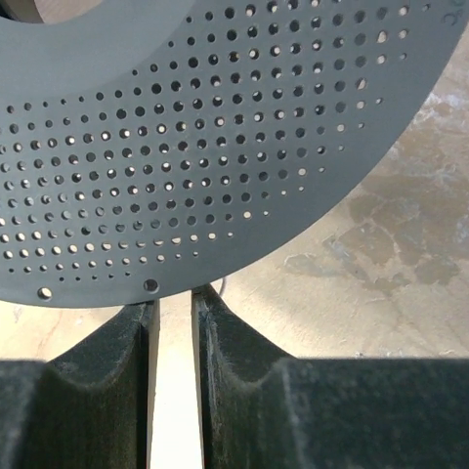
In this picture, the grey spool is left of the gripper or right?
left
